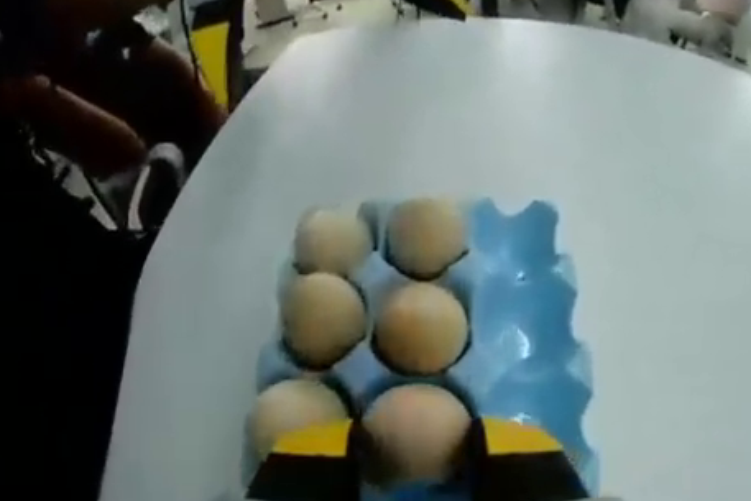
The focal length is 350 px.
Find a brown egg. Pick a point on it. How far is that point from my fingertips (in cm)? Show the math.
Where the fingertips would meet: pixel (445, 399), depth ≈ 12.8 cm
Brown egg: pixel (322, 309), depth ≈ 13.5 cm
Ahead = object depth - fingertip depth = 13.5 - 12.8 = 0.7 cm
Right of the fingertips ≈ -4.9 cm
Down from the fingertips ≈ -3.5 cm
Straight-line distance = √(ahead² + right² + down²) = √(0.7² + (-4.9)² + (-3.5)²) = 6.1 cm
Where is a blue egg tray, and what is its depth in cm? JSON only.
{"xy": [523, 367], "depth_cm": 13.9}
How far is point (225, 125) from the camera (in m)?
0.336
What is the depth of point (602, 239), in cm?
19.7
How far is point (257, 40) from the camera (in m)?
2.874
